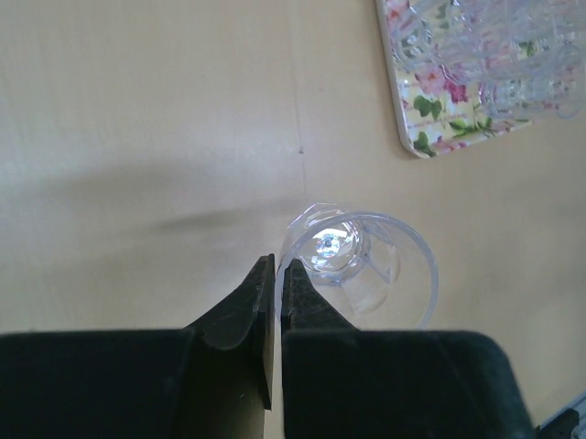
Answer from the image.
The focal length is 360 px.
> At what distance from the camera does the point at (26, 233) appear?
approx. 19.8 centimeters
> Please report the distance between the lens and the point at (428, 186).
approx. 34.8 centimeters
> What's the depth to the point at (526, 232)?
approx. 43.8 centimeters
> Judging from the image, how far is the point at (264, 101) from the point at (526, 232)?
approx. 37.0 centimeters
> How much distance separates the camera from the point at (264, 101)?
approx. 25.9 centimeters
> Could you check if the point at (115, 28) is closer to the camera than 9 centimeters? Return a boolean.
false
